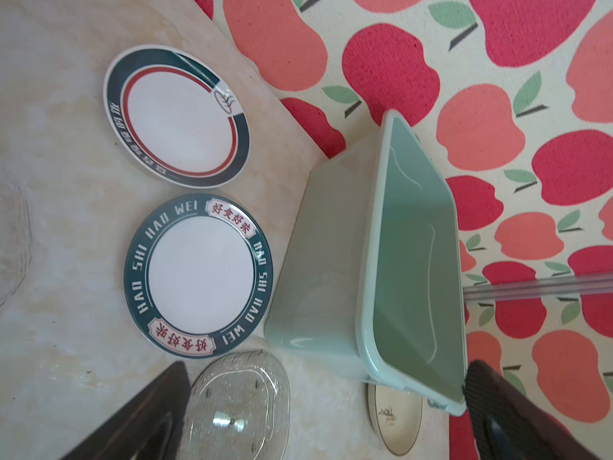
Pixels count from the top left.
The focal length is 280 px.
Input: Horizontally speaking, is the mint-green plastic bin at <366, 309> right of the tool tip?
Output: Yes
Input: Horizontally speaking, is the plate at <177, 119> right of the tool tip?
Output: No
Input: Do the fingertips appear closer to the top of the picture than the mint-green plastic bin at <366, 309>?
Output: No
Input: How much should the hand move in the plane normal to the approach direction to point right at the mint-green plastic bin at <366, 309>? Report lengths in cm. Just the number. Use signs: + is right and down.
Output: (4.0, 11.4)
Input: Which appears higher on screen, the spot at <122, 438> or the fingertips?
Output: The fingertips
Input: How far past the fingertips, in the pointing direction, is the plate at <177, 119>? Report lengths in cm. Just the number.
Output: 33.1
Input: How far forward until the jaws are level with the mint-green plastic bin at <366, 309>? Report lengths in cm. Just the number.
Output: 14.4
